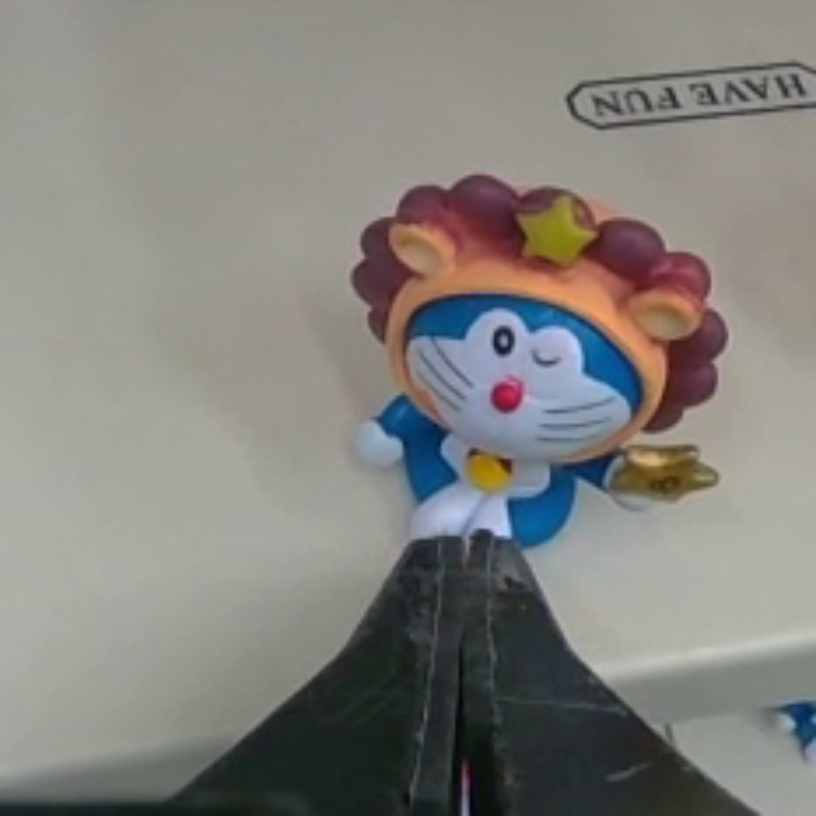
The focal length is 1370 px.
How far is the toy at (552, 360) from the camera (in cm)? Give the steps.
Actual size ~ 3.3 cm
Opposite edges: (390, 360), (712, 360)
Size in the image = 712 - 390 = 322 px
Distance from the camera = focal length * actual size / size in the image = 1370 * 3.3 / 322 = 14.0 cm
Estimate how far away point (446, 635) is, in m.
0.11
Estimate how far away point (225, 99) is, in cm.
19.8
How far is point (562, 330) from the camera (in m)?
0.13
